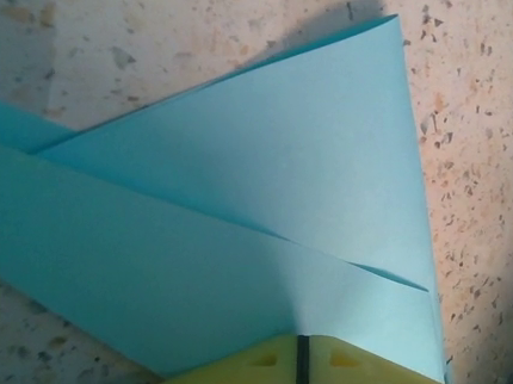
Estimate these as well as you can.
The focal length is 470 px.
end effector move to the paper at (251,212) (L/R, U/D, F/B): Left by 0.9 centimeters, up by 3.3 centimeters, forward by 0.1 centimeters.
